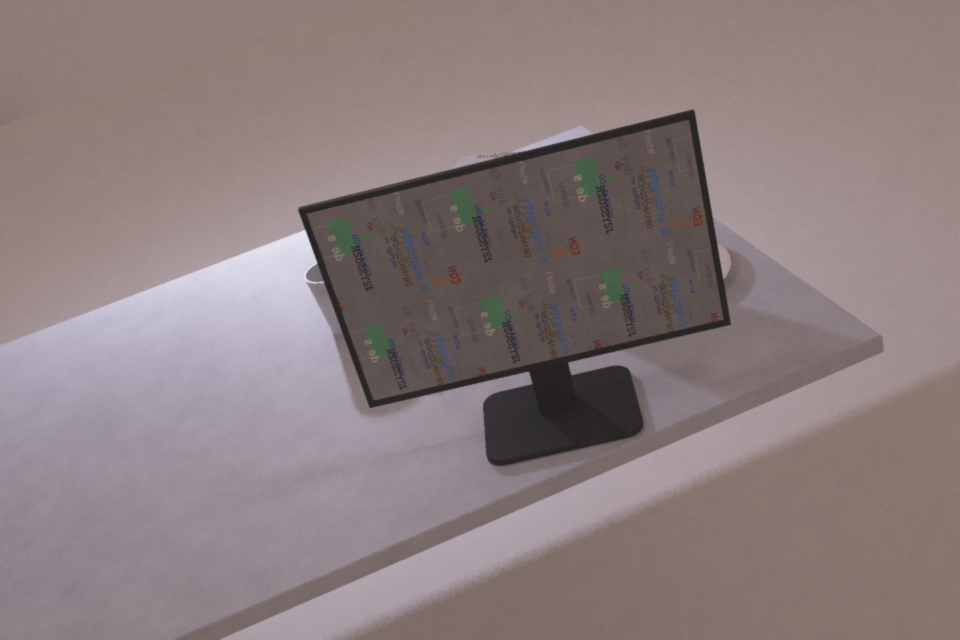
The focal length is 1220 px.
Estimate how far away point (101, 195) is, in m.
4.836
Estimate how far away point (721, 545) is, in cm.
232.0
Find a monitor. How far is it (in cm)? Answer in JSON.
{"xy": [528, 279], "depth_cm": 160.5}
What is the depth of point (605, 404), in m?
1.705
